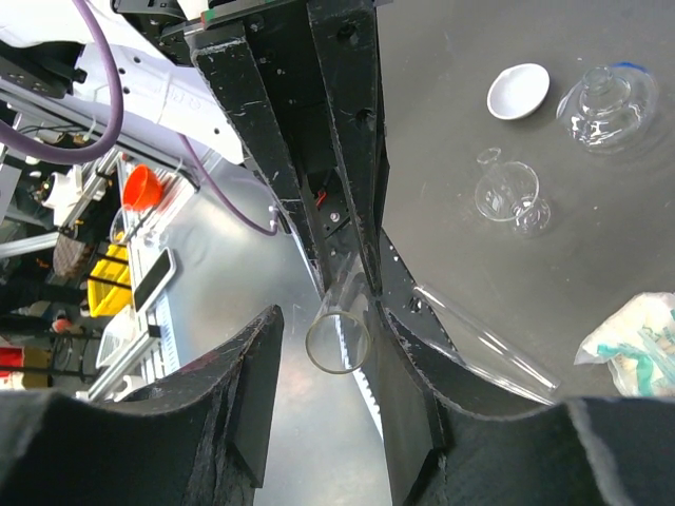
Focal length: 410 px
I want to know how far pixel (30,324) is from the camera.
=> Around 294.3 cm.
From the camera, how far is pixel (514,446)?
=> Around 4.3 cm.
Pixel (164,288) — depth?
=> Around 86.9 cm.
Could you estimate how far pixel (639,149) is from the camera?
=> Around 37.8 cm.
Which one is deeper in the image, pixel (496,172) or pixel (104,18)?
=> Pixel (496,172).
